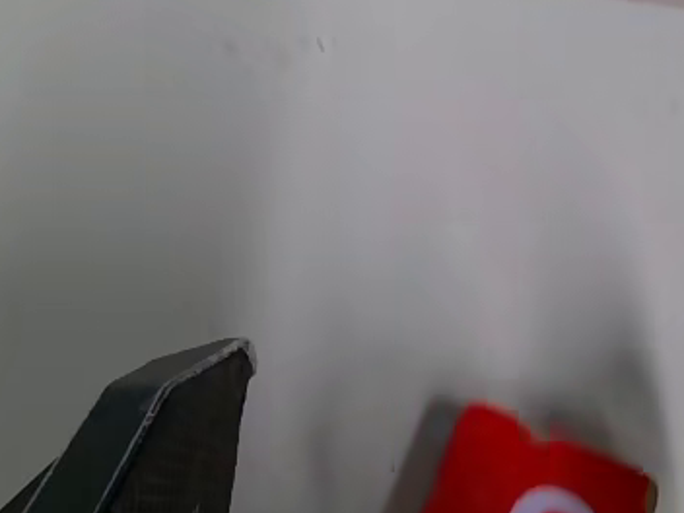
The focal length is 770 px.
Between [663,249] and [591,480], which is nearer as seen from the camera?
[591,480]

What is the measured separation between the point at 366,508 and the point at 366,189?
0.191 feet

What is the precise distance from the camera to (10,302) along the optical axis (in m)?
0.122

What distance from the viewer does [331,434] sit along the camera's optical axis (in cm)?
11.6

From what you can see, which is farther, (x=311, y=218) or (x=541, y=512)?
(x=311, y=218)

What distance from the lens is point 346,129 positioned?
0.487 feet

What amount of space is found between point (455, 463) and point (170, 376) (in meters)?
0.049

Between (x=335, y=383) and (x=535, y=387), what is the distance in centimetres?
3.3

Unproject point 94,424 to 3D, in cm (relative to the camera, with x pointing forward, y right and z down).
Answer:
(7.0, -2.3, 1.5)

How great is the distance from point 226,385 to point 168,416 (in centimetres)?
2.2

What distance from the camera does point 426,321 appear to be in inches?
5.03

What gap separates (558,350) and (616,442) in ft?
0.058

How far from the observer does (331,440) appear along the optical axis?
0.115 m

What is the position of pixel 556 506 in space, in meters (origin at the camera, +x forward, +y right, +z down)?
(0.108, 0.031, 0.036)

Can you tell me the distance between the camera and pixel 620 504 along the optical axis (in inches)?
4.28

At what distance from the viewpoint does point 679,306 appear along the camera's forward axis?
0.440 feet

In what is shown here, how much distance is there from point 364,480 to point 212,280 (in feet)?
0.136

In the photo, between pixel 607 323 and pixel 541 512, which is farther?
pixel 607 323

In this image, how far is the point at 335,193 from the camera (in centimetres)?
14.1

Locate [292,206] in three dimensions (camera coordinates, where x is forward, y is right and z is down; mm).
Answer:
(138, -9, -9)

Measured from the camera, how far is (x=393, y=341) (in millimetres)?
125
